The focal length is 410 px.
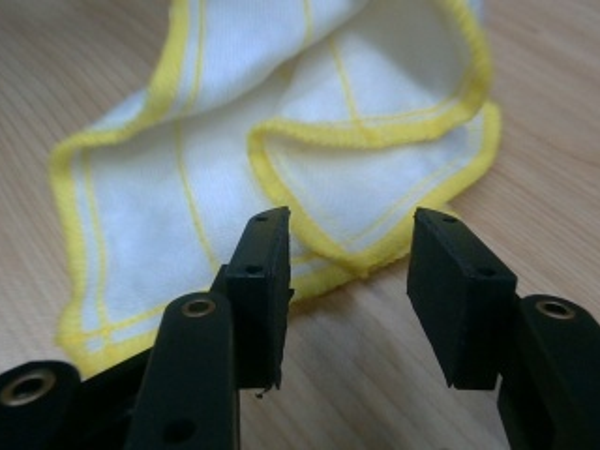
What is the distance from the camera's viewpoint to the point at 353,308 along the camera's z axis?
4.96 inches

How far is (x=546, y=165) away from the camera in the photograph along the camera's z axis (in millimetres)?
161

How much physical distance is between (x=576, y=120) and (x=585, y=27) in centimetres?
8.2

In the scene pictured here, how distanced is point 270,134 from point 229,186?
0.066ft

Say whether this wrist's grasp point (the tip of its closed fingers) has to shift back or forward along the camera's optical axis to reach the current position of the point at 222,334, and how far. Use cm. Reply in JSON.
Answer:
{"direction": "back", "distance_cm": 5.0}

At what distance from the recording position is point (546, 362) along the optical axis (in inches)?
2.18

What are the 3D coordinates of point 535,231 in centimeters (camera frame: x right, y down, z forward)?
(8.5, 0.2, 14.4)

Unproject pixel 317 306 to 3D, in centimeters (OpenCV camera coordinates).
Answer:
(0.5, 2.4, 12.1)

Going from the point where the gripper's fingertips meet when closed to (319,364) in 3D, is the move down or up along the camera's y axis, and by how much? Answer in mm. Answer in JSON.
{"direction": "down", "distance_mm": 34}

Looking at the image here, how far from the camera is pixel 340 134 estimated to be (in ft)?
0.389

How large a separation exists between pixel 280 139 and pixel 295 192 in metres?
0.020

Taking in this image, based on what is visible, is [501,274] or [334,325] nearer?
[501,274]

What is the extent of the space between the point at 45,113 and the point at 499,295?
0.178 meters

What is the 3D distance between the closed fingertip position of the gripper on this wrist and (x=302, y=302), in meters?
0.021

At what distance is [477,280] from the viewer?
65mm

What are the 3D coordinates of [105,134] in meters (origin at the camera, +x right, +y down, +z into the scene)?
(-0.063, -0.029, 0.133)

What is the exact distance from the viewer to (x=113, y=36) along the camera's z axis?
0.642ft

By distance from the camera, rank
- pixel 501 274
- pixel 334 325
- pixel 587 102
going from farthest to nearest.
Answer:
1. pixel 587 102
2. pixel 334 325
3. pixel 501 274

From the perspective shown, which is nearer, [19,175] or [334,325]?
[334,325]

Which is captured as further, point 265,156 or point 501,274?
point 265,156

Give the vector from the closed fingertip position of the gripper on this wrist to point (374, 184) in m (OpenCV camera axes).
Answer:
(0.009, -0.018, 0.002)

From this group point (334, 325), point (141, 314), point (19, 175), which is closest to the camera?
point (141, 314)

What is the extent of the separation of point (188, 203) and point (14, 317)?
62 millimetres

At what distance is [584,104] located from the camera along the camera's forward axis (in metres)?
0.182

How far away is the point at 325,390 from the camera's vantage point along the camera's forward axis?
0.371 feet

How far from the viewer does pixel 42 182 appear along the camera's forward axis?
0.486ft

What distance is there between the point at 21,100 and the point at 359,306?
0.160 meters
